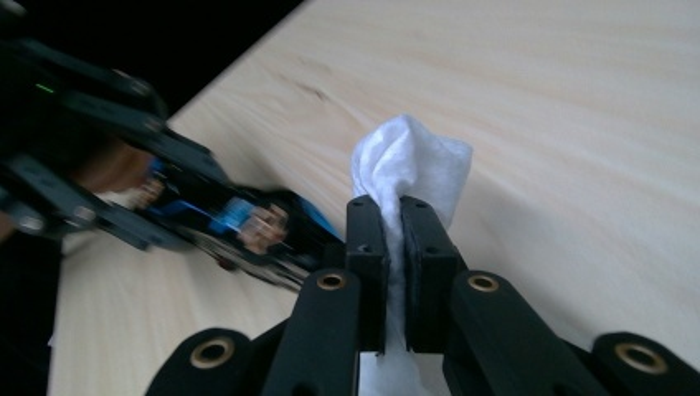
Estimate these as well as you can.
The point at (695, 185) has a depth from the camera of 12.3 cm.
The image puts the white wipe at (408, 164) at a depth of 9.9 cm.
Comparing how far the point at (344, 55) and the point at (91, 159) are from the camera, the farther is the point at (344, 55).
